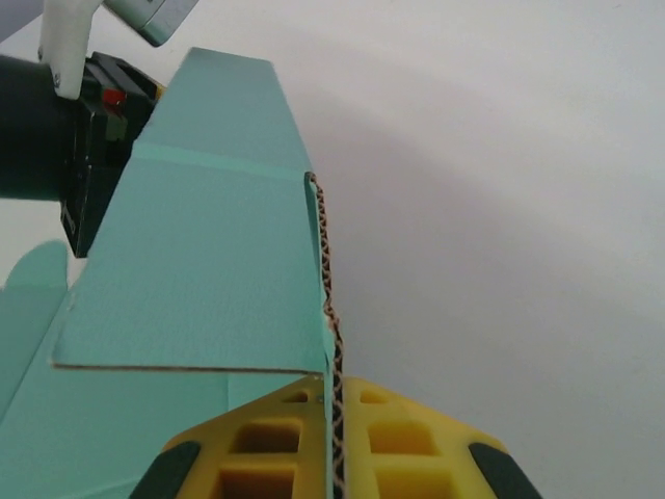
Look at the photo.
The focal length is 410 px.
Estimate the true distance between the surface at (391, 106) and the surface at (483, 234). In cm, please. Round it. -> 14 cm
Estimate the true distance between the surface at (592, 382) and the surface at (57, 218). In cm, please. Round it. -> 40 cm
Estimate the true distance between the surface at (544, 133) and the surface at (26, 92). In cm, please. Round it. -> 31 cm
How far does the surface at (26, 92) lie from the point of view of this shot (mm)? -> 160 mm
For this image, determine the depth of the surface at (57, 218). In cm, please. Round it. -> 34 cm
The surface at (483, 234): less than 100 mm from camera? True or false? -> false
